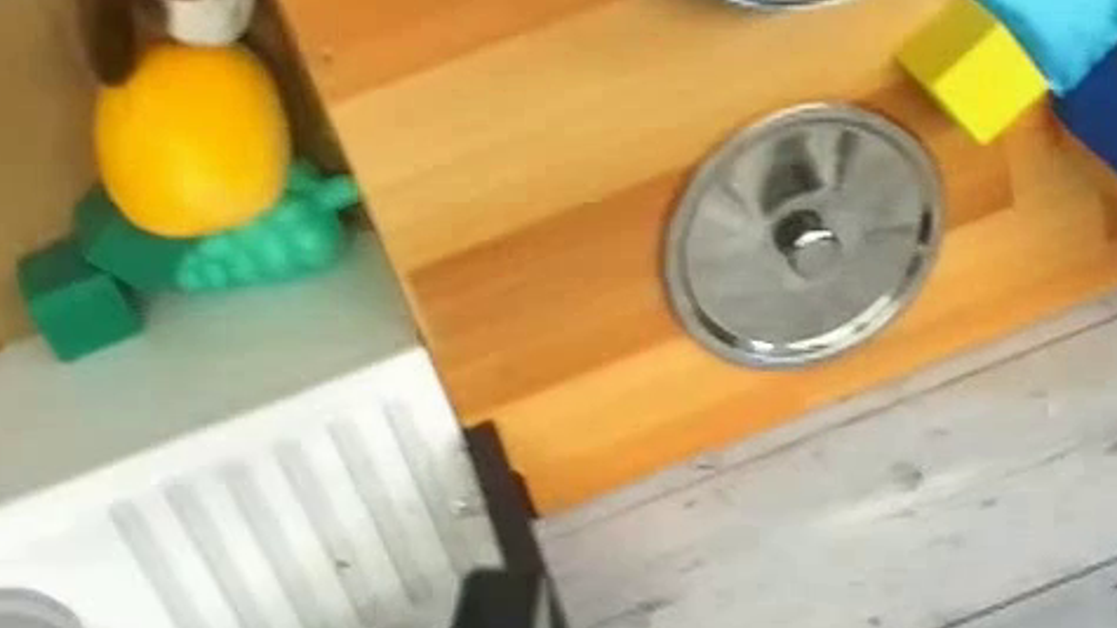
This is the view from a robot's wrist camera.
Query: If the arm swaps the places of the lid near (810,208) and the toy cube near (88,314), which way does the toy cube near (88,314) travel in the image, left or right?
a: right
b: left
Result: a
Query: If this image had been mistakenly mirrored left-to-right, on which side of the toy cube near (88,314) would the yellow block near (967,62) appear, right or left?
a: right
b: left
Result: b
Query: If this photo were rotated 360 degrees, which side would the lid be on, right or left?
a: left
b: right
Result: b
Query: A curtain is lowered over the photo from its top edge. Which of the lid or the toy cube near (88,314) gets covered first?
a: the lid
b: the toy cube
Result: a
